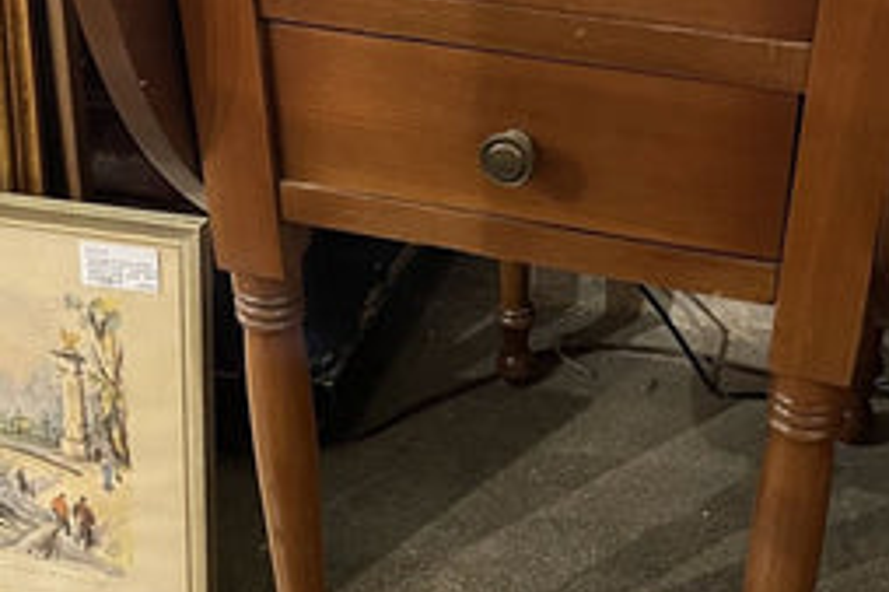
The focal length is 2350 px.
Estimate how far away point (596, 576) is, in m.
2.027
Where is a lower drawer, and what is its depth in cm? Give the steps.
Position in the image: (544, 110)
Edge pixels: (278, 96), (789, 180)
Size in the image = sqrt((789 - 278)^2 + (180 - 96)^2) = 518 px
Real size ≈ 32.4 cm
Distance from the camera = focal length * real size / size in the image = 2350 * 32.4 / 518 = 147.0 cm
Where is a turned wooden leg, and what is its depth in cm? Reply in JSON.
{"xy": [292, 502], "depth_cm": 172.7}
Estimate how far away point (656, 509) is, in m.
2.105
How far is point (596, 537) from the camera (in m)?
2.071
